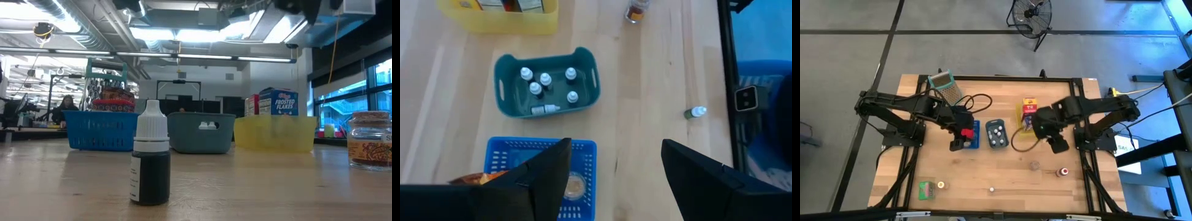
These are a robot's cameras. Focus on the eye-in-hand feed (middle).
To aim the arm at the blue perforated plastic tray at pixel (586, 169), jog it 29 mm to the left and 138 mm down.
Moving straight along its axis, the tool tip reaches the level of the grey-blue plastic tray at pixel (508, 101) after 209 mm.
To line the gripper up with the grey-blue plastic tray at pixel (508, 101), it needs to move 156 mm to the left.
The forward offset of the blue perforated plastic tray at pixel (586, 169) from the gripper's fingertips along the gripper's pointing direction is 172 mm.
